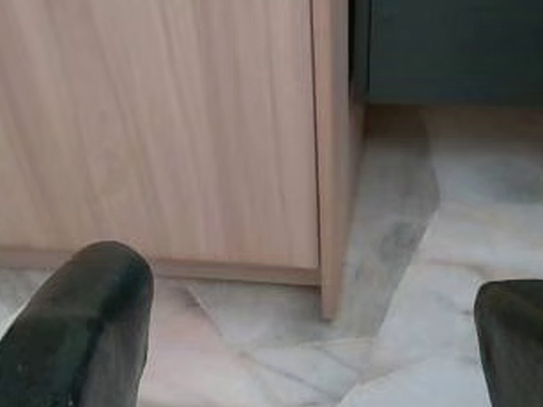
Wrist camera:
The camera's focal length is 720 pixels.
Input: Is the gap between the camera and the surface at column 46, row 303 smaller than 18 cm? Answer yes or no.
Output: Yes.
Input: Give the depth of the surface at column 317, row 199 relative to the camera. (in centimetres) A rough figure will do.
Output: 78
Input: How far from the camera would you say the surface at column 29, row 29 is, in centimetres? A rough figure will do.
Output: 71
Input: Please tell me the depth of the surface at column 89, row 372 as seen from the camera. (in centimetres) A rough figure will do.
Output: 7
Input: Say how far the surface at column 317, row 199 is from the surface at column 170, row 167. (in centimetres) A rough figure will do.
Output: 16
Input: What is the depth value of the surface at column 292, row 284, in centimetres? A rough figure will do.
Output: 94
